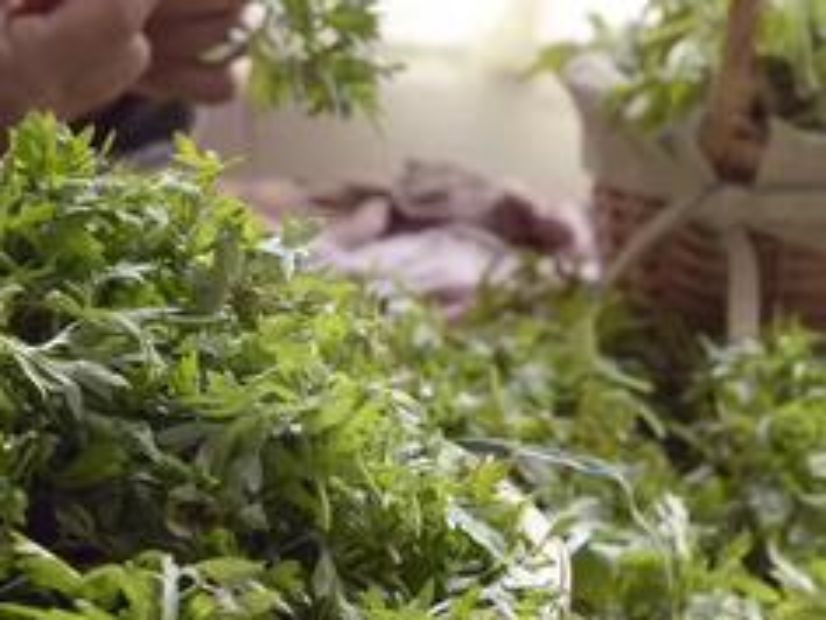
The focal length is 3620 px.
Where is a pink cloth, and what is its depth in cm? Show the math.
Pixel: (428, 225)
Opposite edges: (239, 190), (589, 243)
Size in the image = √((589 - 239)² + (243 - 190)²) = 354 px
Physical size ≈ 17.9 cm
Depth = focal length × physical size / size in the image = 3620 × 17.9 / 354 = 183.0 cm
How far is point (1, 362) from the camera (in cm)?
97.8
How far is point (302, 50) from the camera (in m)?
1.29
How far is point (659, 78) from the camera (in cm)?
147.4
